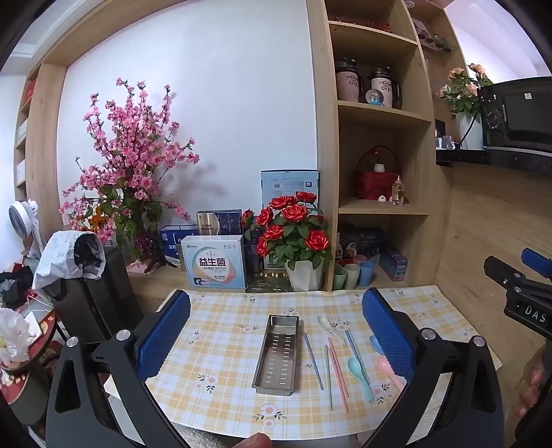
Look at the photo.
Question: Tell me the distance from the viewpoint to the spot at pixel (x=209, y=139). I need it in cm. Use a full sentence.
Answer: The spot at pixel (x=209, y=139) appears at a camera distance of 101.8 centimetres.

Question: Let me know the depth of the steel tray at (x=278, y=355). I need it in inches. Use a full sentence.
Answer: Along the camera's viewing axis, the steel tray at (x=278, y=355) is 20.9 inches out.

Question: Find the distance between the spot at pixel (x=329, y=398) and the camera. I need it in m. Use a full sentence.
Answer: In camera coordinates, the spot at pixel (x=329, y=398) has a depth of 0.377 metres.

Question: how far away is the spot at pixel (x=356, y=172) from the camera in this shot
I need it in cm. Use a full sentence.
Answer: The spot at pixel (x=356, y=172) appears at a camera distance of 93.3 centimetres.

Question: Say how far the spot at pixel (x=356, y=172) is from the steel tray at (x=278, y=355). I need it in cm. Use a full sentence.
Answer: The vector from the spot at pixel (x=356, y=172) to the steel tray at (x=278, y=355) has a length of 83.6 centimetres.

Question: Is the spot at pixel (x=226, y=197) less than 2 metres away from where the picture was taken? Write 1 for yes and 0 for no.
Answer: 1

